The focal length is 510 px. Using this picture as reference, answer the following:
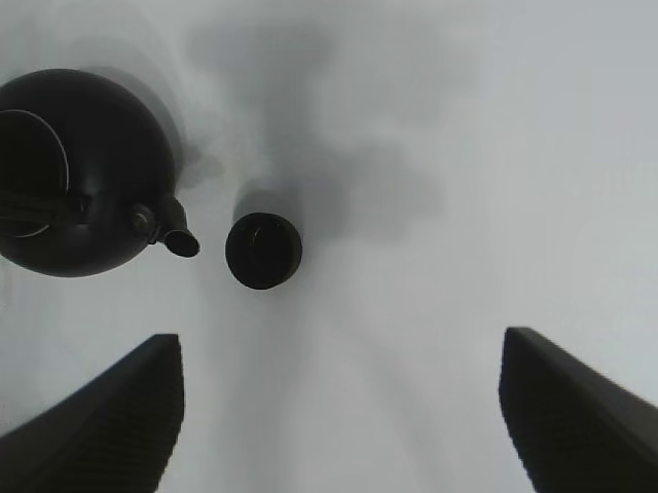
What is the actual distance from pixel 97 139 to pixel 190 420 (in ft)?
0.688

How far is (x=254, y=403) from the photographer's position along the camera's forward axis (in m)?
0.359

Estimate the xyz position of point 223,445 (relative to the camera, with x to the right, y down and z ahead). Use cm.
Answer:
(-7.5, 15.3, 36.6)

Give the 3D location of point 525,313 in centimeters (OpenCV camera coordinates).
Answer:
(11.7, 5.1, 30.8)

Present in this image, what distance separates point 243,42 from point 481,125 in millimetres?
169

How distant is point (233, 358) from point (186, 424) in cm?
6.2

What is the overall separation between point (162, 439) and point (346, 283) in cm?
23.6

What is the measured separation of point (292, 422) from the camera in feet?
1.151

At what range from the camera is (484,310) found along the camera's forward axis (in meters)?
0.315

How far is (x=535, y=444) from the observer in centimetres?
10.3

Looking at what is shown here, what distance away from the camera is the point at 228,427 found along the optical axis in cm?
36.4

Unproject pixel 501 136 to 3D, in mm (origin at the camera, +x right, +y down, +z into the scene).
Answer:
(103, -56, 311)

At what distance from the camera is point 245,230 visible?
31.3 centimetres

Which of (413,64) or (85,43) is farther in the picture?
(85,43)

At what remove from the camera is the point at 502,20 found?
0.310m

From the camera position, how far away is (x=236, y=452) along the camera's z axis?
0.363 metres

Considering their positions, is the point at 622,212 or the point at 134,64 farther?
the point at 134,64

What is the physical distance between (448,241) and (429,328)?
5.6 cm

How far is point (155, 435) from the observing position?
10.4 centimetres

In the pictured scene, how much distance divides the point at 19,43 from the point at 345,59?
10.28 inches
